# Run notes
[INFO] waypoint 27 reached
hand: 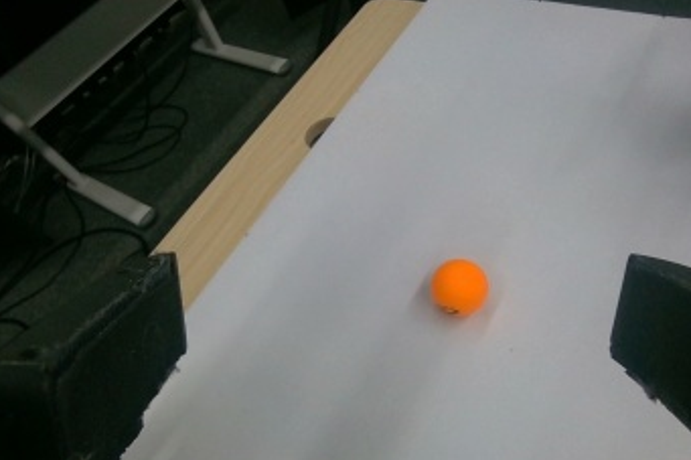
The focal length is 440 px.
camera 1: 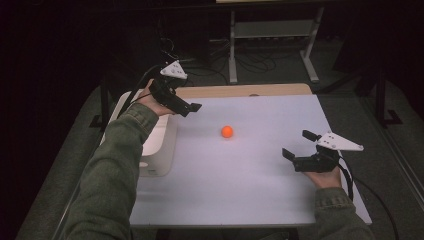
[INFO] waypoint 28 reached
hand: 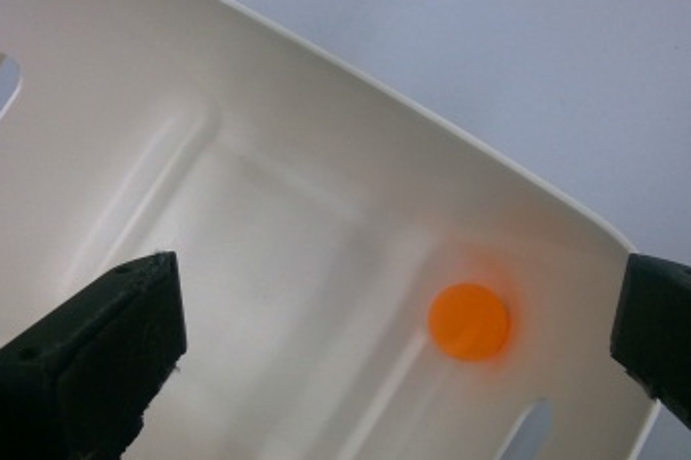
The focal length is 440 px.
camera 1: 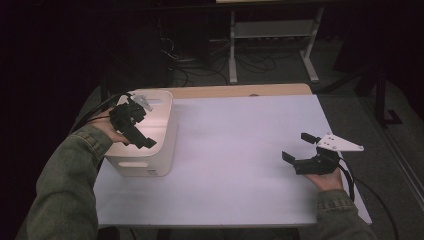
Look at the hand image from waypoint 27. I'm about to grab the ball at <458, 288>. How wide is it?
around 0.041 m

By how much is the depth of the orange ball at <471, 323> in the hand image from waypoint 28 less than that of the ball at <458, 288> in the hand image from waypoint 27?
0.054 m

